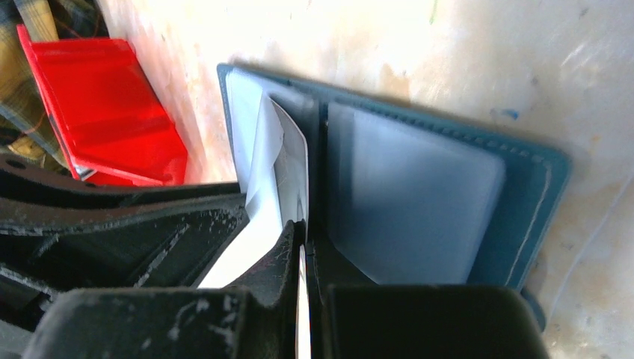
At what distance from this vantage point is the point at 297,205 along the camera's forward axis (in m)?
0.150

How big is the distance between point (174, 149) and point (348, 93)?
20.2cm

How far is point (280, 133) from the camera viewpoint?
14.5cm

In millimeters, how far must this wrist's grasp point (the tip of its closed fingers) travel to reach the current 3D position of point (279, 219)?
27

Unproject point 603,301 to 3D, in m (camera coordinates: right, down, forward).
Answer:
(0.068, 0.028, 0.076)

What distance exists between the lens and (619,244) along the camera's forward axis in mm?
71

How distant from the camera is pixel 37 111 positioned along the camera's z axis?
36.3cm

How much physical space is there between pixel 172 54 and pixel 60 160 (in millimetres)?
280

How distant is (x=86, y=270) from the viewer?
13.8 cm

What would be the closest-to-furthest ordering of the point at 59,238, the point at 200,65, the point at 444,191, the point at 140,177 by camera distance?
the point at 444,191, the point at 59,238, the point at 200,65, the point at 140,177

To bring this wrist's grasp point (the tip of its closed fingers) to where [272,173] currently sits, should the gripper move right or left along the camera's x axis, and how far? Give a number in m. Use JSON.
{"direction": "left", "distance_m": 0.019}

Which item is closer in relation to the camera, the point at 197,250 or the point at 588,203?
the point at 588,203

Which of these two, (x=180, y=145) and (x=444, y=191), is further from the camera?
(x=180, y=145)

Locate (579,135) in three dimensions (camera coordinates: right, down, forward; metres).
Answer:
(0.057, -0.010, 0.070)

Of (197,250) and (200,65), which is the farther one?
(200,65)

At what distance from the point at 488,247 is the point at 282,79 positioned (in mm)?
103

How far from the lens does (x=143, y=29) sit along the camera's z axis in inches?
10.42

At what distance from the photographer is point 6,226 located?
115 mm

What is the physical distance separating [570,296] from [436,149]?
5.0 centimetres

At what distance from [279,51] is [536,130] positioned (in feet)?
0.337

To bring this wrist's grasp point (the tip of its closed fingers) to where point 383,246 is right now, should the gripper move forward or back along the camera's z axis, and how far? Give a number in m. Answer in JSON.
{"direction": "back", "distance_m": 0.029}

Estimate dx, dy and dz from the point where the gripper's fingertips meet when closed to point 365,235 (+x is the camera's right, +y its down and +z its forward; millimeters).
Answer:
(23, 1, -23)

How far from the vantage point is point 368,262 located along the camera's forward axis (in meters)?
0.129

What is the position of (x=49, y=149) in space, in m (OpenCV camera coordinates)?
(-0.322, -0.039, 0.384)

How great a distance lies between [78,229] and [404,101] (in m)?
0.133

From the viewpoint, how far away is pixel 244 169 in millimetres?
179

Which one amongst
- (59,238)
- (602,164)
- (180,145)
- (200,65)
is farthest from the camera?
(180,145)
